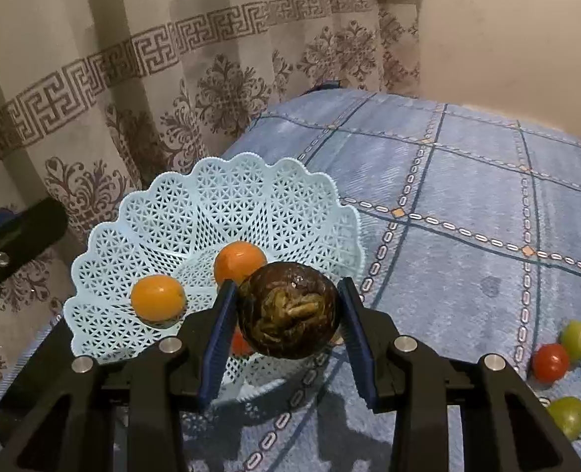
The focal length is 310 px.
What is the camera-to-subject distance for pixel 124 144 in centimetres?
34.1

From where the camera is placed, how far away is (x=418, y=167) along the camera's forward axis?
298 mm

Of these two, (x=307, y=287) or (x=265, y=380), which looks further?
(x=265, y=380)

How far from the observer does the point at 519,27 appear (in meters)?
0.585

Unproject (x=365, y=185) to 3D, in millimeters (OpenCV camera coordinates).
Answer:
(75, -50, 294)

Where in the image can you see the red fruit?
(239, 342)

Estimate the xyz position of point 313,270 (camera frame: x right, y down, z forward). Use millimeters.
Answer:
(9, 13, 116)

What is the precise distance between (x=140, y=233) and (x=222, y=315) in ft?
0.641

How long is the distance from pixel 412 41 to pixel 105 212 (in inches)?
41.29

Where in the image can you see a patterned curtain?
(141, 55)

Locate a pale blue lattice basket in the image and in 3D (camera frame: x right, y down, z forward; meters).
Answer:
(171,218), at (-0.110, -0.015, 0.269)

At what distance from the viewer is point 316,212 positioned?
0.234m

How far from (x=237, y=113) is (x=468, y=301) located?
40.9 centimetres

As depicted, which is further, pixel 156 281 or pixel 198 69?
pixel 198 69

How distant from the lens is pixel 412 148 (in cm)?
32.3

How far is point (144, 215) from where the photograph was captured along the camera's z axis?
0.257 meters

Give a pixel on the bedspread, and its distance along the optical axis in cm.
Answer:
[489, 204], 24.9 cm

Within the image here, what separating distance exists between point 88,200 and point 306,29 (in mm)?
496

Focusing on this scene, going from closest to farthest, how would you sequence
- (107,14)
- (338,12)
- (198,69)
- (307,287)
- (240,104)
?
1. (307,287)
2. (107,14)
3. (198,69)
4. (240,104)
5. (338,12)

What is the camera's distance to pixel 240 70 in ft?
1.302

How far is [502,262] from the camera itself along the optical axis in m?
0.207
